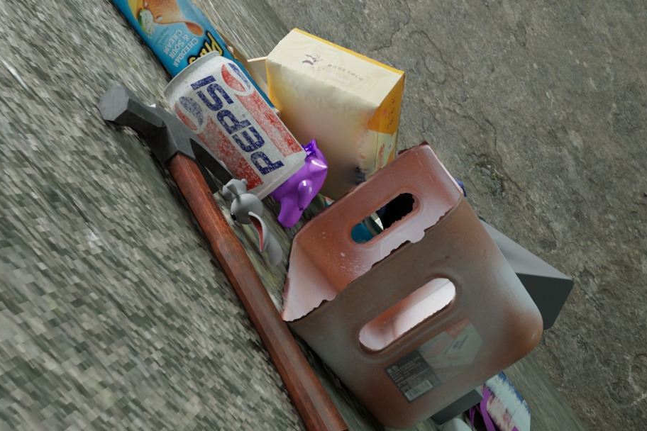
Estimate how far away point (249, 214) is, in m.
0.574
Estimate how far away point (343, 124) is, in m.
0.739
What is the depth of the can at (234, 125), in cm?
64.2
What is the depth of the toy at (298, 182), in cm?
71.8
